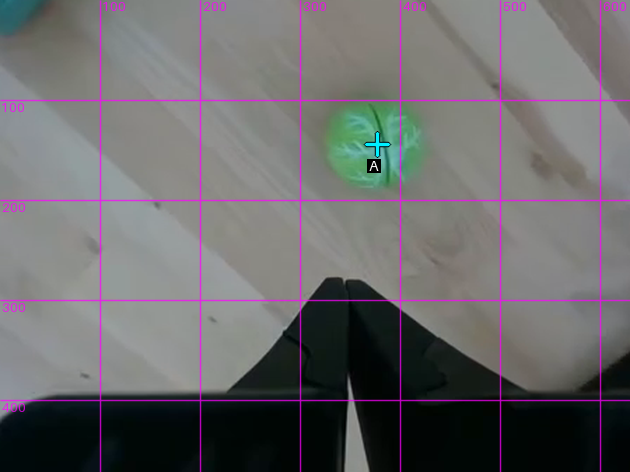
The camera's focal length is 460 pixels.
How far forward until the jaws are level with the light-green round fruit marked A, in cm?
Roughly 13.2 cm.
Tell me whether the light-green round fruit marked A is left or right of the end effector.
Right.
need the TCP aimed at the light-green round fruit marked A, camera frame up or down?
Up.
